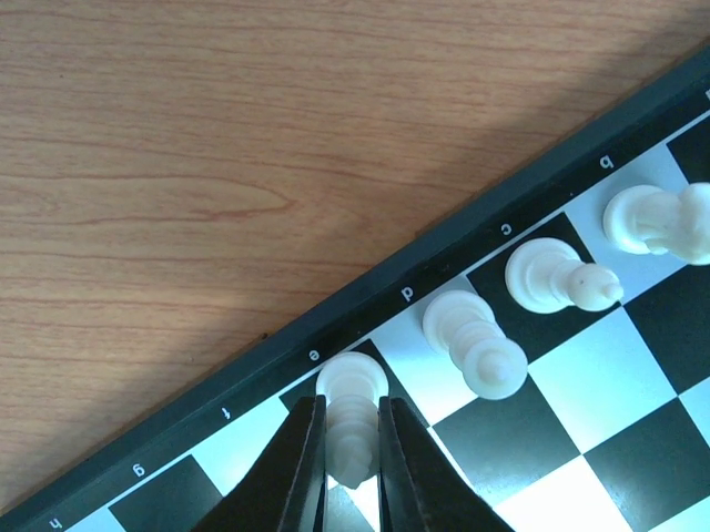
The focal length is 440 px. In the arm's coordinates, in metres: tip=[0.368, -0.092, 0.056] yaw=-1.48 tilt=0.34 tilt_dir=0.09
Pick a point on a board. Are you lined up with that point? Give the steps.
Board: pixel (597, 446)
Going straight down, the gripper lands at: (354, 424)
Error right in the picture ≈ 0.070 m
Error up in the picture ≈ -0.019 m
Picture right, in the arm's axes = (cos(yaw), sin(yaw)) = (cos(-1.48), sin(-1.48)) = (0.091, -0.996)
Picture up, in the arm's axes = (-sin(yaw), cos(yaw)) = (0.996, 0.091)
Move = error right × picture right + error up × picture up = 0.070 × (0.091, -0.996) + (-0.019) × (0.996, 0.091) = (-0.013, -0.071) m
New position = tip + move = (0.368, -0.092) + (-0.013, -0.071) = (0.355, -0.163) m
Distance to move = √((-0.013)² + (-0.071)²) = 0.072 m
Lined up (within 0.02 m)? 0.072 ≥ 0.02, so no
